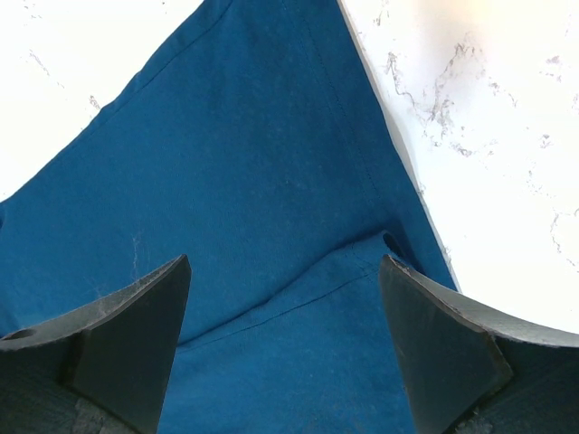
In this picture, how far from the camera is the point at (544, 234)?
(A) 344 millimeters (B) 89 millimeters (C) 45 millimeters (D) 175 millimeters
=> (D)
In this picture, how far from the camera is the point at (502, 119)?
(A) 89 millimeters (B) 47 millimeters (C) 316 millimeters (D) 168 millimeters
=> (D)
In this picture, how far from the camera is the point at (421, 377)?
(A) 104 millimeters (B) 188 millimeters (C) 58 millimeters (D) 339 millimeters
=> (A)
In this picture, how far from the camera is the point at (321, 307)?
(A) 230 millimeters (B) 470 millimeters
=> (A)
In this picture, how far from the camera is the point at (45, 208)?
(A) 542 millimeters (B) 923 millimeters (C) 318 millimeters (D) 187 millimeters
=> (C)
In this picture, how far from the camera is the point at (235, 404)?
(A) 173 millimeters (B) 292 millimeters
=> (B)
